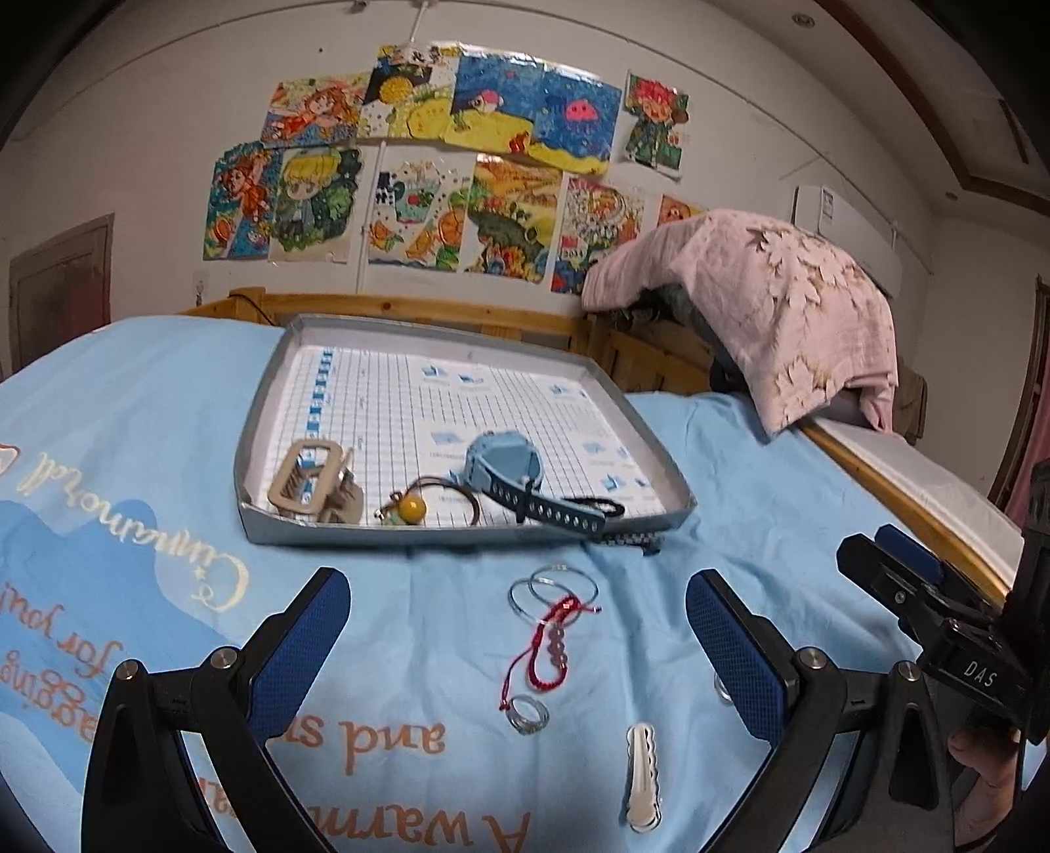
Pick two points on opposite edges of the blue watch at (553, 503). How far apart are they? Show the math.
Physical span ≈ 10.8 cm
Endpoints: (472, 442), (597, 536)
Span in pixels = √((597 − 472)² + (536 − 442)²) = 156 px
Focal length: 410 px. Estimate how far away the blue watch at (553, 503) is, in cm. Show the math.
Distance = focal length × physical span / span in pixels = 410 × 10.8 / 156 = 28.4 cm
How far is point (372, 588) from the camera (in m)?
0.215
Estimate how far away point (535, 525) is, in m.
0.255
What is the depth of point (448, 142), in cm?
87.2
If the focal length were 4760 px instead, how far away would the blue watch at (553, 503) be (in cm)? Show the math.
Distance = focal length × physical span / span in pixels = 4760 × 10.8 / 156 = 329.5 cm
